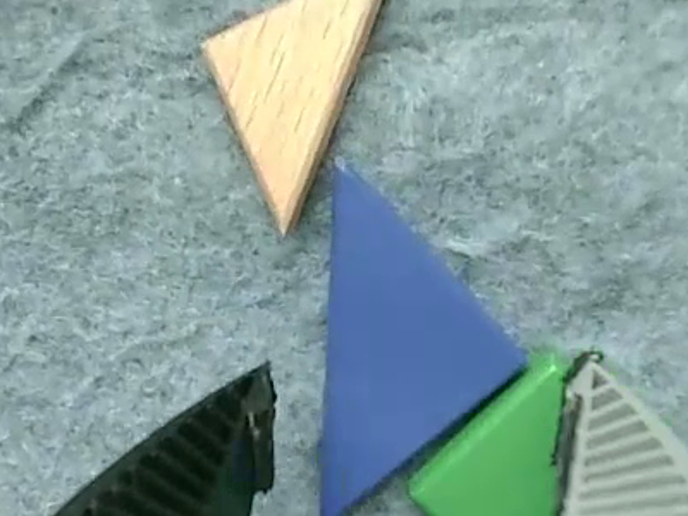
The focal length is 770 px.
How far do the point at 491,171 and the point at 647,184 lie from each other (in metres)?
0.03

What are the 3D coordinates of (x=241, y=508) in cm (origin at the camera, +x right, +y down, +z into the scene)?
(-1.5, 3.6, 11.0)

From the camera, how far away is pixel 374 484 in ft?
0.45

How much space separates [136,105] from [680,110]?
9.2 centimetres

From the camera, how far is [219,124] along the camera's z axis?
0.14m

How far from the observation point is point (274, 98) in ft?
0.41

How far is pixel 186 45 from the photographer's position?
135mm

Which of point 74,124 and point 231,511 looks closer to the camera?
point 231,511

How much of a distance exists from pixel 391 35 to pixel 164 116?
4.2cm

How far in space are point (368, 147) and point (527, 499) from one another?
0.07m

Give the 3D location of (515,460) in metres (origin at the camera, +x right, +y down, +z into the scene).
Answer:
(0.029, 0.035, 0.134)

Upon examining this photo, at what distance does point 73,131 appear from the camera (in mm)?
138

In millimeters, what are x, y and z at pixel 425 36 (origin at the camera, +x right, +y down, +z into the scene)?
(14, -37, 132)

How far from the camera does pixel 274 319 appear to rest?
0.464 feet

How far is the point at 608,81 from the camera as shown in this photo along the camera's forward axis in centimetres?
13.0

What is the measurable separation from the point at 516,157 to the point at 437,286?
0.084 feet

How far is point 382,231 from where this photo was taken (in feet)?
0.42

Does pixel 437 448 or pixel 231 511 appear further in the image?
pixel 437 448

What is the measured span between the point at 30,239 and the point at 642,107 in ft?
0.36

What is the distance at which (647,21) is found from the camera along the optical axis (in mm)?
129
